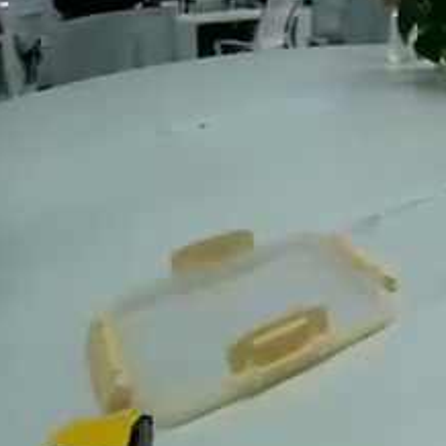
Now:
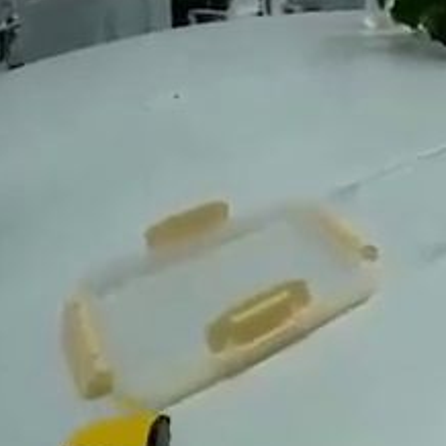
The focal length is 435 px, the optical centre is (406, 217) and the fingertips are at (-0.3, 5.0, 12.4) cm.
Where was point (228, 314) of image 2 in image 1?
[249, 336]
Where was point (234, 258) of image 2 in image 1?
[256, 284]
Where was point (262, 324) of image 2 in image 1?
[282, 347]
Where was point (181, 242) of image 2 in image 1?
[205, 267]
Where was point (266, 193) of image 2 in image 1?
[290, 222]
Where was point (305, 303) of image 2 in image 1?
[324, 330]
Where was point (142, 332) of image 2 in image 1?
[164, 351]
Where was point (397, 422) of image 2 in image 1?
[412, 445]
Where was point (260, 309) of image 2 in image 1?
[280, 334]
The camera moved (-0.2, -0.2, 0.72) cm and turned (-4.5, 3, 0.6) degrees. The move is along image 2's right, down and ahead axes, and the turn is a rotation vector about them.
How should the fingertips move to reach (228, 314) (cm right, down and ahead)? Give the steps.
Match in image 1: (249, 336)
Lens distortion: too large to triangulate
Estimated depth ~ 19.5 cm
Right of the camera ~ -8.7 cm
Down from the camera ~ 4.7 cm
From the fingertips = (right, down, depth) - fingertips = (-8.7, 4.7, 19.5) - (-0.3, 5.0, 12.4) = (-8.4, -0.3, 7.1) cm
Is that point where the fingertips would close? no
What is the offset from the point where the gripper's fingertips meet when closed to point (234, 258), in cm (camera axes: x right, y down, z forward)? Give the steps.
Match in image 1: (256, 284)
Lens distortion: too large to triangulate
Estimated depth ~ 27.4 cm
Right of the camera ~ -11.6 cm
Down from the camera ~ 2.8 cm
From the fingertips = (right, down, depth) - fingertips = (-11.6, 2.8, 27.4) - (-0.3, 5.0, 12.4) = (-11.3, -2.2, 15.0) cm
Is that point where the fingertips would close? no
